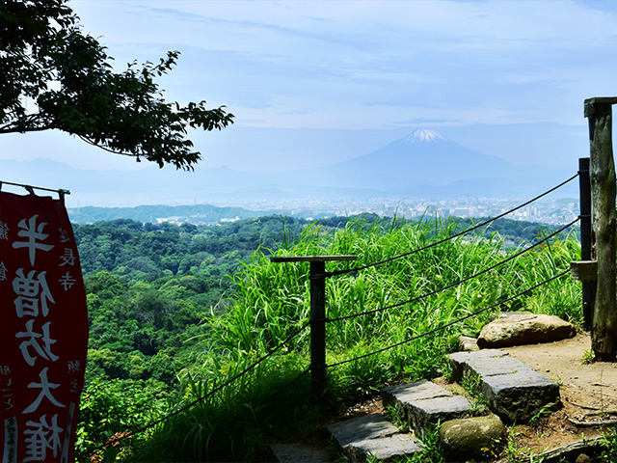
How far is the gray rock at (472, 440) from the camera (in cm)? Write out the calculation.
Edges: (439, 437), (506, 437)
Physical span ≈ 38.4 cm
Apparent span = 506 − 439 = 67 px
Focal length ≈ 540 px
Distance = focal length × physical span ÷ apparent span = 540 × 38.4 ÷ 67 = 309.5 cm
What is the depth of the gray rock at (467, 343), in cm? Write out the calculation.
Edges: (458, 347), (479, 347)
Physical span ≈ 17.3 cm
Apparent span = 479 − 458 = 21 px
Distance = focal length × physical span ÷ apparent span = 540 × 17.3 ÷ 21 = 444.9 cm
